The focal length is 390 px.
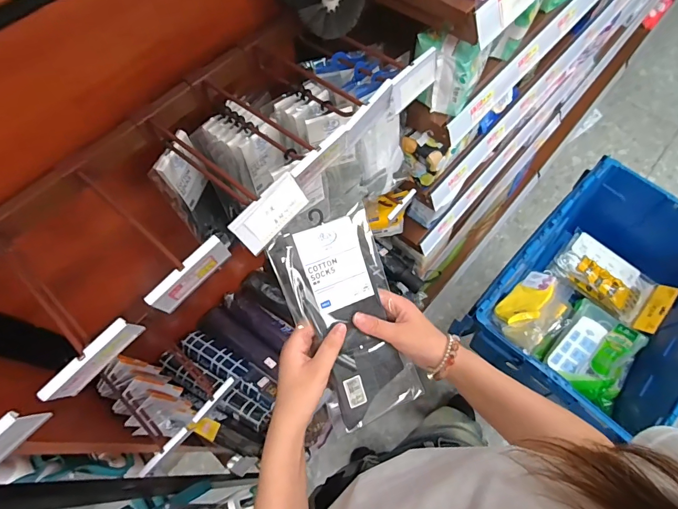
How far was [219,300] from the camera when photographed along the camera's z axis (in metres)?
0.956

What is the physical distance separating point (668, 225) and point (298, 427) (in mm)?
1068

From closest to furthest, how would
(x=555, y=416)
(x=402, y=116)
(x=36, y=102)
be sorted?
(x=555, y=416) < (x=36, y=102) < (x=402, y=116)

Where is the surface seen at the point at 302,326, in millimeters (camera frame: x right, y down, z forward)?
(-38, 79, 429)

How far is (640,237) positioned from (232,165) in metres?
1.076

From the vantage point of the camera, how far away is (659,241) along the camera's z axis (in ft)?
3.222

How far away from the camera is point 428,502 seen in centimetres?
31.1

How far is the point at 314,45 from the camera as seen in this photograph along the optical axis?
1.812 ft

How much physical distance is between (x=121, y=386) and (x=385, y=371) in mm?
457

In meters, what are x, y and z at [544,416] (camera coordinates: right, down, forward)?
(0.222, 0.175, 0.406)

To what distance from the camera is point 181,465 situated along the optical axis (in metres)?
1.349

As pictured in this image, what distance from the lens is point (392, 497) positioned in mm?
336

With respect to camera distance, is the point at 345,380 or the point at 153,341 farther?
the point at 153,341

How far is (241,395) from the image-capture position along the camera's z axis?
849 mm

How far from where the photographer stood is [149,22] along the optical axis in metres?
0.493

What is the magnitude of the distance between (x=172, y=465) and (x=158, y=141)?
48.49 inches

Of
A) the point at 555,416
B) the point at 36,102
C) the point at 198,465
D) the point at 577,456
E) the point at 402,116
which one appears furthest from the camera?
the point at 198,465

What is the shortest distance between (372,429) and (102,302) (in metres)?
1.060

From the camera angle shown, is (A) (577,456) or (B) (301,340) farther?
(B) (301,340)

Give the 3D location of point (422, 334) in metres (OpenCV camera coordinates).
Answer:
(0.096, 0.092, 0.441)

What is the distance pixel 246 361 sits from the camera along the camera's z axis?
0.887m

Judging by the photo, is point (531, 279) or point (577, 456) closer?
point (577, 456)

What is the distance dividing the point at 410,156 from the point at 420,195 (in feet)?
0.288
